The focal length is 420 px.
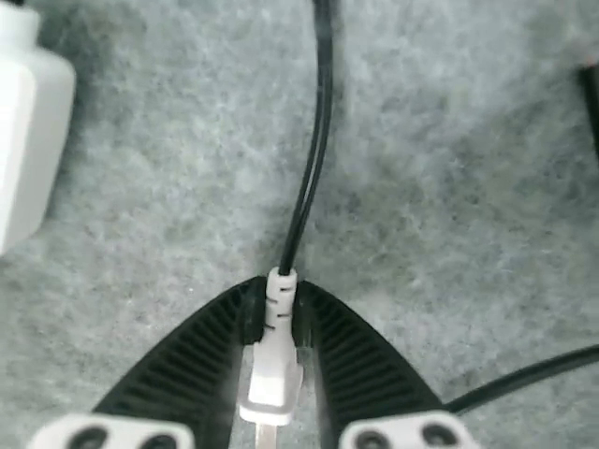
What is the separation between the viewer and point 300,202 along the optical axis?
118 mm

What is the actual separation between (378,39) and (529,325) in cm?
10.1

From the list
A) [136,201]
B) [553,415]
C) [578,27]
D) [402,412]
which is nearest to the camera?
[402,412]

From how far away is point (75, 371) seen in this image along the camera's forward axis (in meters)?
0.15

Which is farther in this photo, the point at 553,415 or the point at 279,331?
the point at 553,415

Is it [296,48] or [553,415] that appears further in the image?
[553,415]

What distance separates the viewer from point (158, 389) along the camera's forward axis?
8.5 cm

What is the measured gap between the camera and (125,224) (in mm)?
128

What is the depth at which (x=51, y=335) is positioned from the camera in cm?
14.6

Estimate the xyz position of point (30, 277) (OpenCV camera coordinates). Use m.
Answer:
(-0.085, 0.018, 0.137)

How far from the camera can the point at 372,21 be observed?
4.07 inches

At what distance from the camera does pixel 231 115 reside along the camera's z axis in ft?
0.37

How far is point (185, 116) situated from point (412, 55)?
0.199 feet

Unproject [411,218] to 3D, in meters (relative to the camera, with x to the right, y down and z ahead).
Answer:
(0.034, 0.000, 0.124)

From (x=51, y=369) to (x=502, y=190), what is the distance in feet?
0.53

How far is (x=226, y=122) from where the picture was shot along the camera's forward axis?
4.52 inches

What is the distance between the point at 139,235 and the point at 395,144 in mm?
80

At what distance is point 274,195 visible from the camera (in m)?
0.12

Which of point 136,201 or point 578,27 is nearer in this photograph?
point 578,27

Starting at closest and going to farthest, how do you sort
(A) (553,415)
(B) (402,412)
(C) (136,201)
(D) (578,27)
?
(B) (402,412) → (D) (578,27) → (C) (136,201) → (A) (553,415)

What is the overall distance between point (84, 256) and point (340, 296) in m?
0.08

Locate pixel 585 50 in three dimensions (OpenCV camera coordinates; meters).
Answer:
(0.071, -0.042, 0.104)

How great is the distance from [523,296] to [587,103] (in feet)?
0.19
